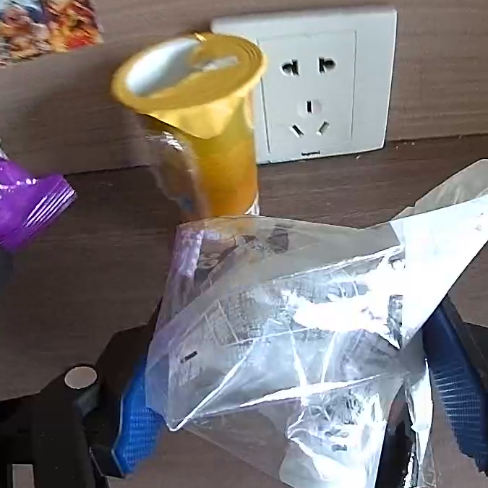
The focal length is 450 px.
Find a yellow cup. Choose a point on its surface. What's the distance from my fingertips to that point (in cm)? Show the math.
Where the fingertips would meet: pixel (308, 303), depth: about 12.9 cm
Yellow cup: pixel (188, 90), depth: about 14.6 cm
Forward = object depth - fingertip depth = 14.6 - 12.9 = 1.7 cm
Right of the fingertips: about -4.1 cm
Down from the fingertips: about -6.7 cm
Straight-line distance = sqrt(forward^2 + right^2 + down^2) = sqrt(1.7^2 + (-4.1)^2 + (-6.7)^2) = 8.0 cm
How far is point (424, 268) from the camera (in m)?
0.096
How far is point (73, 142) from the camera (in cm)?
23.0
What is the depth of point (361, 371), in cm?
8.9
